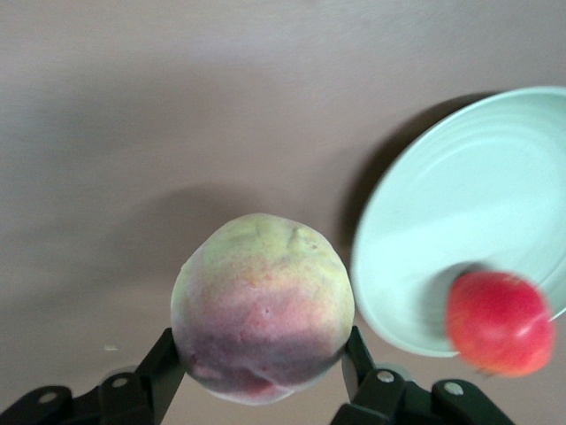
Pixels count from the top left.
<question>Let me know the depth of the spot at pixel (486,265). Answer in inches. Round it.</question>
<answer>Approx. 11 inches</answer>
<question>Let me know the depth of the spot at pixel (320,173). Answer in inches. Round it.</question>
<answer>Approx. 9 inches</answer>
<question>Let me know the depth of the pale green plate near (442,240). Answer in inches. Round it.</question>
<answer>Approx. 11 inches</answer>
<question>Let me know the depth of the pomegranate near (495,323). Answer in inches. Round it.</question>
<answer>Approx. 9 inches</answer>
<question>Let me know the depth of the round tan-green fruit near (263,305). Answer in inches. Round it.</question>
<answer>Approx. 5 inches</answer>
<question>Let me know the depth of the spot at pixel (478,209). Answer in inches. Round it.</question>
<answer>Approx. 10 inches</answer>
